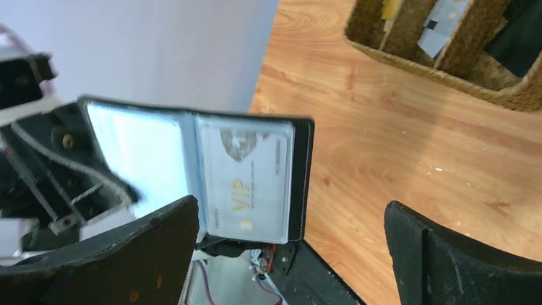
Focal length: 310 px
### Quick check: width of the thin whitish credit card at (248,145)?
The real-world width of the thin whitish credit card at (248,145) is close to 5.8 cm.

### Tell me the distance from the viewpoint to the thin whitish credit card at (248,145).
From the look of it, the thin whitish credit card at (248,145) is 19.6 cm from the camera.

